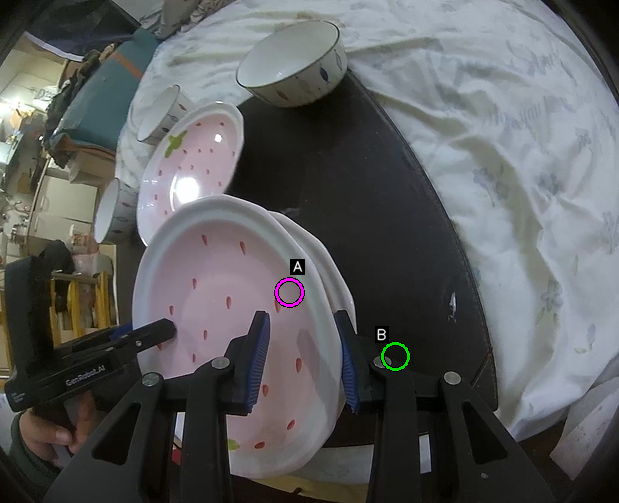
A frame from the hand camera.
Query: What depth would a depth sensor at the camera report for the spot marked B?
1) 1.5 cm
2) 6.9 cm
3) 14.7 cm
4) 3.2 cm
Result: 3
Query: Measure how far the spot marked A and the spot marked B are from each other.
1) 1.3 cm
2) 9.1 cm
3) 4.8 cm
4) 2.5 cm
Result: 2
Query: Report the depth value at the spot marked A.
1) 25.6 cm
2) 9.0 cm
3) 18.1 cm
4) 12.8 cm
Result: 4
